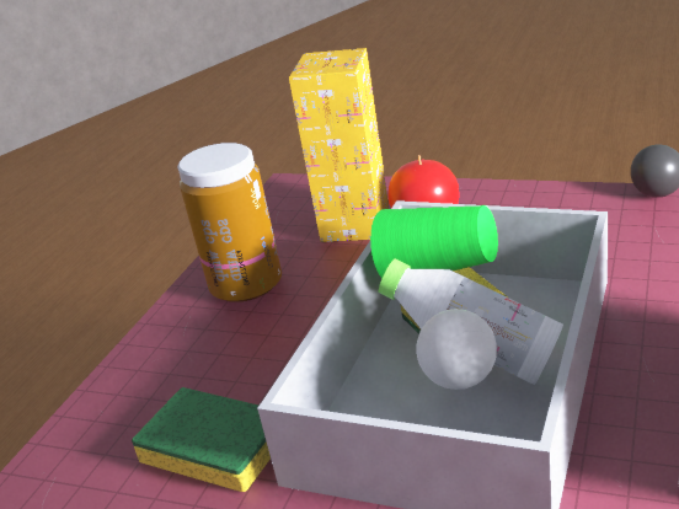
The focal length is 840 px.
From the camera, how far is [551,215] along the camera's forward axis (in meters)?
0.748

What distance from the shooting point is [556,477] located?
21.20 inches

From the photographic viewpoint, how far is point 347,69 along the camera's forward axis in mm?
815

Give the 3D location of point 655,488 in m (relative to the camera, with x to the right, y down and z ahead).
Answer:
(0.214, 0.159, 0.558)

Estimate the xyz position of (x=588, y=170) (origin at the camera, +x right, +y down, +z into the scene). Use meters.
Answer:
(0.846, -0.286, 2.793)

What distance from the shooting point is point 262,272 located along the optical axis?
82.6cm

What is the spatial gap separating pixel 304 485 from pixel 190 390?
0.140 m

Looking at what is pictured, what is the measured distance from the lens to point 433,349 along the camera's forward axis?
58.0cm

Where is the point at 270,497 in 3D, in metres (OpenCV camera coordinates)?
(-0.050, 0.175, 0.612)

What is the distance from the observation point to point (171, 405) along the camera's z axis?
2.234ft

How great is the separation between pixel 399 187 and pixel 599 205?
0.723 ft

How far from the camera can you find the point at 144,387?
746 mm

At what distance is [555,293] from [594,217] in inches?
3.17

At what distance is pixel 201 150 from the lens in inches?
32.07

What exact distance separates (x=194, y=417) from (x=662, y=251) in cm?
46.6

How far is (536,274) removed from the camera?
787 millimetres
